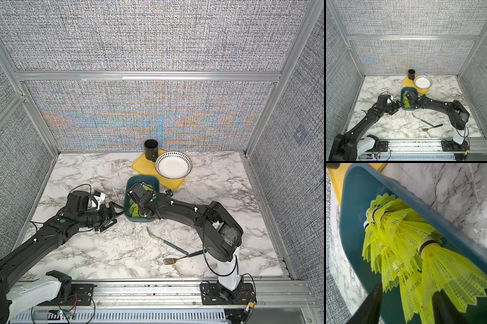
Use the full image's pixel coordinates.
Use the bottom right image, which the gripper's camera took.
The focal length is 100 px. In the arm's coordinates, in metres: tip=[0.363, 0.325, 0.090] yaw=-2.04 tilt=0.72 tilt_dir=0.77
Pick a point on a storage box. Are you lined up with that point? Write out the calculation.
Storage box: pixel (351, 204)
Where the gripper would land if lowered straight down: (439, 257)
Gap right in the image ≈ -0.148 m
Gap up in the image ≈ 0.068 m
Image right, in the arm's axes = (cos(yaw), sin(yaw)) = (cos(-2.04), sin(-2.04)) = (-0.452, -0.892)
Image up, in the arm's axes = (-sin(yaw), cos(yaw)) = (0.892, -0.452)
Move = gap right · image right + gap up · image up = -0.148 · (-0.452, -0.892) + 0.068 · (0.892, -0.452) = (0.128, 0.101) m
New position = tip + move = (0.363, 0.325) + (0.128, 0.101) = (0.491, 0.426) m
Distance to move = √(0.128² + 0.101²) = 0.163 m
Lined up (within 0.02 m)? 0.163 ≥ 0.02, so no
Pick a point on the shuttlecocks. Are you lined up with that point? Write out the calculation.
Shuttlecocks: pixel (405, 236)
Where the gripper would land if lowered straight down: (439, 257)
Gap right in the image ≈ -0.023 m
Gap up in the image ≈ 0.037 m
Image right, in the arm's axes = (cos(yaw), sin(yaw)) = (cos(-2.04), sin(-2.04)) = (-0.452, -0.892)
Image up, in the arm's axes = (-sin(yaw), cos(yaw)) = (0.892, -0.452)
Move = gap right · image right + gap up · image up = -0.023 · (-0.452, -0.892) + 0.037 · (0.892, -0.452) = (0.043, 0.004) m
New position = tip + move = (0.363, 0.325) + (0.043, 0.004) = (0.406, 0.329) m
Distance to move = √(0.043² + 0.004²) = 0.043 m
Lined up (within 0.02 m)? 0.043 ≥ 0.02, so no
